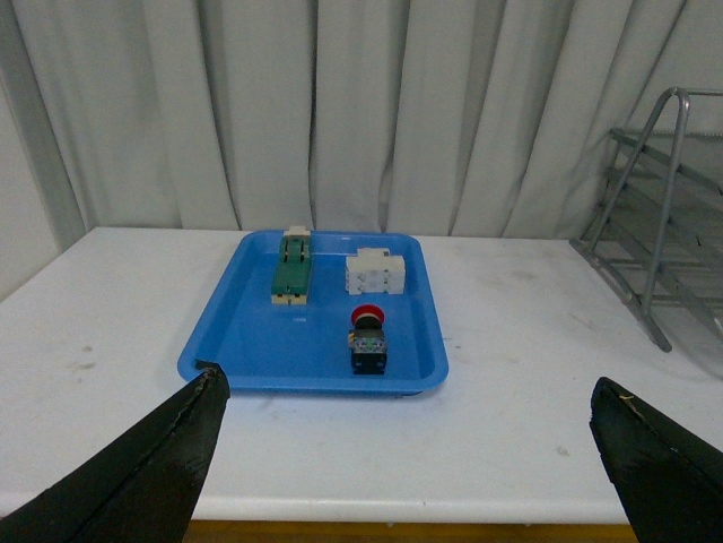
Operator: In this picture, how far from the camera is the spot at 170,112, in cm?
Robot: 62.3 centimetres
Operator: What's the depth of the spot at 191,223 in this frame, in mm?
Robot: 717 millimetres
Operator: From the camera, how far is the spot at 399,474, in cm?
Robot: 37.1 centimetres
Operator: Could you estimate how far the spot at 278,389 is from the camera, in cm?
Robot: 41.1 centimetres
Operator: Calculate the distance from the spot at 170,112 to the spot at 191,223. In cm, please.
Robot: 17.1 centimetres
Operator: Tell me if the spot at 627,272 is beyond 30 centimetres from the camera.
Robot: yep
